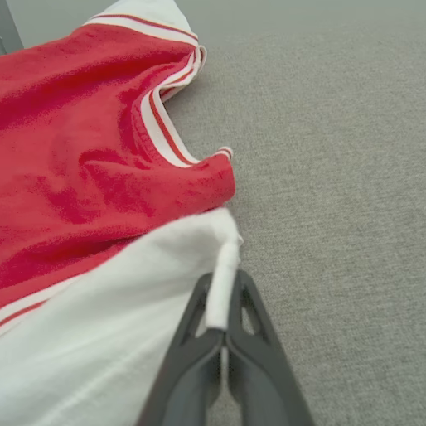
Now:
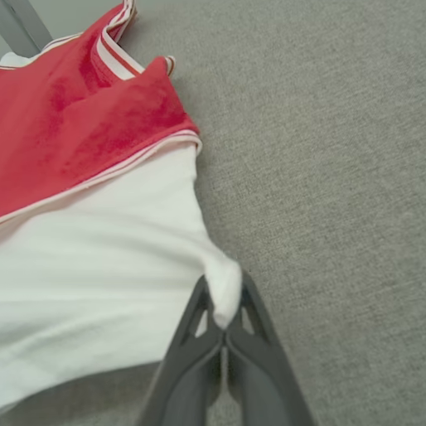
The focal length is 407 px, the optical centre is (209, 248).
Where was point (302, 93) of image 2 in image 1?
[253, 207]
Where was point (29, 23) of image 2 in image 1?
out of view
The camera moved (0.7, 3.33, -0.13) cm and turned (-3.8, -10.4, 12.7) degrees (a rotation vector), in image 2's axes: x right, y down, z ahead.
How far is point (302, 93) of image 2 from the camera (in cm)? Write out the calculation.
In image 1: (253, 207)
Lens distortion: small
With the camera's turn undone = (253, 207) rotated by (3.8, 10.4, -12.7) degrees = (316, 160)
Shift in y = 160 - 93 = 67 px
Pixels from centre = 160 - 248 = -88 px
Depth = (focal length · move down - pixels from centre · move ahead) / shift = (407 · 3.33 - (-88) · (-0.13)) / 67 = (1355.31 - 11.44) / 67 = 1343.87 / 67 = 20.1 cm
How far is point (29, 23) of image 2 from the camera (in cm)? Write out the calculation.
In image 1: out of view, so can't triangulate
Estimated depth ≈ 67.6 cm
